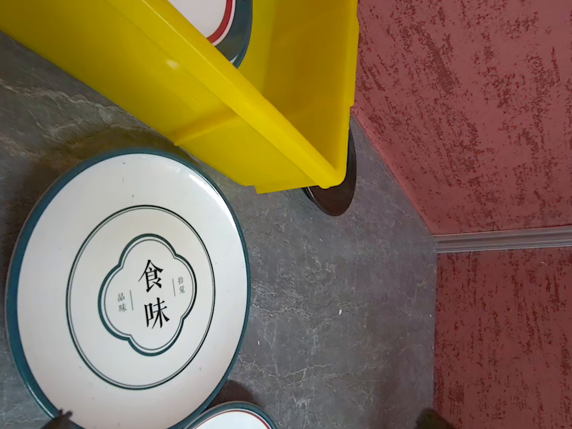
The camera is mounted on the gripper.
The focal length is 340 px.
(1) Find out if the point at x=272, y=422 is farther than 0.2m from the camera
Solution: Yes
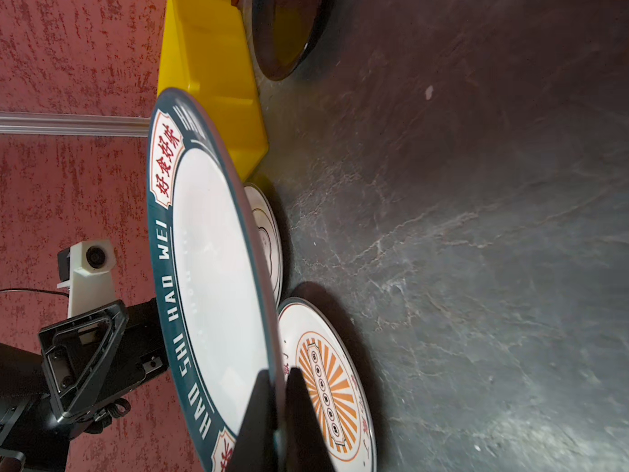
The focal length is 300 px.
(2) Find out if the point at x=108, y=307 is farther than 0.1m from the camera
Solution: Yes
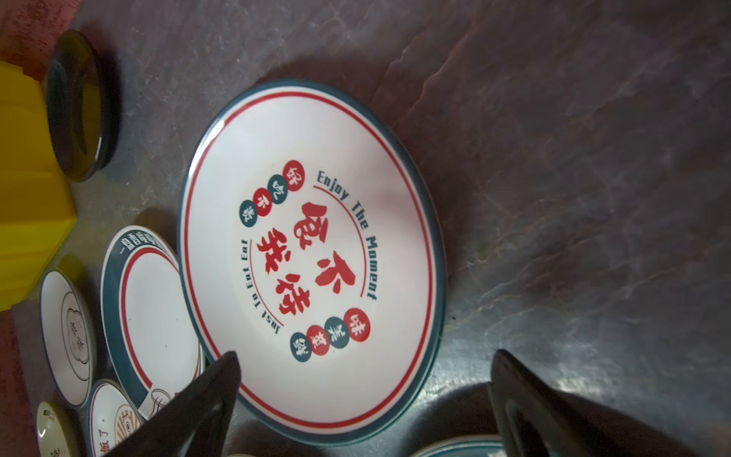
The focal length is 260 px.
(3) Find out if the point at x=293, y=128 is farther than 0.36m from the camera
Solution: No
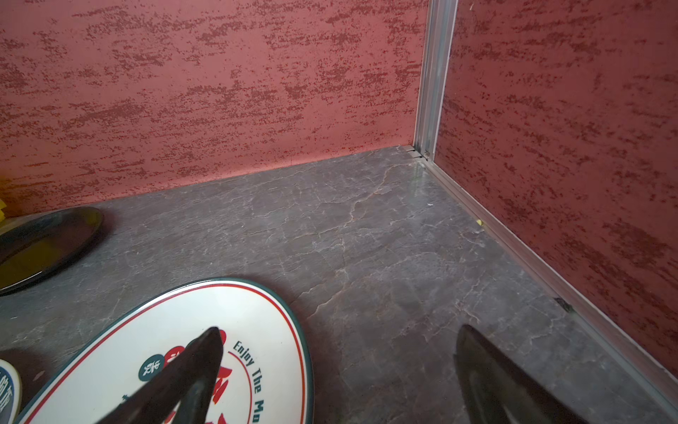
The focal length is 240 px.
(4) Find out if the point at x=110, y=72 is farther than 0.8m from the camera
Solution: No
